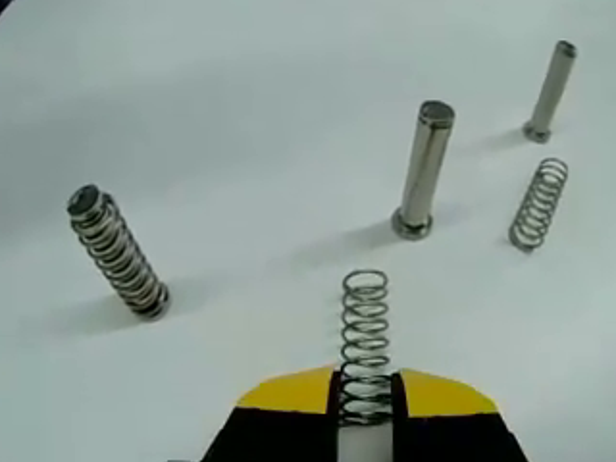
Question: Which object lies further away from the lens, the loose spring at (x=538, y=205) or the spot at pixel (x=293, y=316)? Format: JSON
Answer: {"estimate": "loose spring at (x=538, y=205)"}

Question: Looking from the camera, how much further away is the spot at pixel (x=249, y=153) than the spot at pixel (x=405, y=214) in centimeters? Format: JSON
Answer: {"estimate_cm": 4.2}

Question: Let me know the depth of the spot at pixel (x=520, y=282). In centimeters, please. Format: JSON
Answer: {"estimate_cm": 14.4}

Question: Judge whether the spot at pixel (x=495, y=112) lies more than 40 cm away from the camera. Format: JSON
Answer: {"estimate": false}

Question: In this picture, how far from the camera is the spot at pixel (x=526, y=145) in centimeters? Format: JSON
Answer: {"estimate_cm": 19.4}

